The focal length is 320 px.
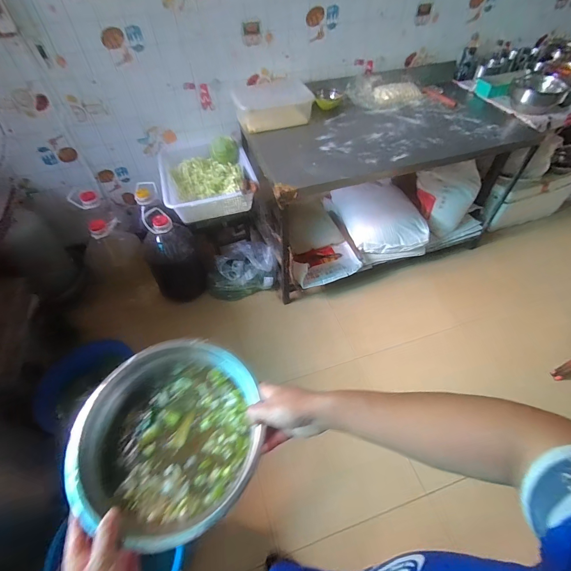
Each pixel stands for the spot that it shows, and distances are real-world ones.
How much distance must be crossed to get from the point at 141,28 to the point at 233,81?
17.49 inches

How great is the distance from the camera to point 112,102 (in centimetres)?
153.1

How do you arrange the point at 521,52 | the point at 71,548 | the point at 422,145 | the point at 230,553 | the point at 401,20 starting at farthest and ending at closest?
the point at 521,52 > the point at 401,20 > the point at 422,145 > the point at 230,553 > the point at 71,548

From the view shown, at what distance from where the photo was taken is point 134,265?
1677mm

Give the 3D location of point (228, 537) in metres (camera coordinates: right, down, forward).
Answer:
(-0.197, 0.872, 1.108)

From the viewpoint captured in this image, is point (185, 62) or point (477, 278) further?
point (477, 278)

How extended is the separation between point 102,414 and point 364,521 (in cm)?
110.1

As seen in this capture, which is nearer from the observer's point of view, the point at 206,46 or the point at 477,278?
the point at 206,46

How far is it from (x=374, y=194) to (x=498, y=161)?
705mm

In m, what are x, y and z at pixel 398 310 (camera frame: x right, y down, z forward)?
(0.712, 0.157, 2.018)

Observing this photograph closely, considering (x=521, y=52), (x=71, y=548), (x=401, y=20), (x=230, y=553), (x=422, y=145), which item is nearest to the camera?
(x=71, y=548)

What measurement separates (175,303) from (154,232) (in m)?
0.434

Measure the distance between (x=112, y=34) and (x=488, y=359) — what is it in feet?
8.021

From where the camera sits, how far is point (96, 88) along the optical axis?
146.7 centimetres

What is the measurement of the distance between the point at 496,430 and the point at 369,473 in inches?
41.72

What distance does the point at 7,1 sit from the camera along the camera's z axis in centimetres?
117.6

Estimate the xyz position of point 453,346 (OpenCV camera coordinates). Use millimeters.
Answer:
(1007, 365, 1915)

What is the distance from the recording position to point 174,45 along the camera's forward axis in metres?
1.448

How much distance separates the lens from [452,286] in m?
2.017

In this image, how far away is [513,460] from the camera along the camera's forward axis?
0.295m

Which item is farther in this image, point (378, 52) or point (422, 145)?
point (378, 52)

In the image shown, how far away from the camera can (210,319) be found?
6.064 ft

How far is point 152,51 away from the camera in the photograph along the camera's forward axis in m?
1.435
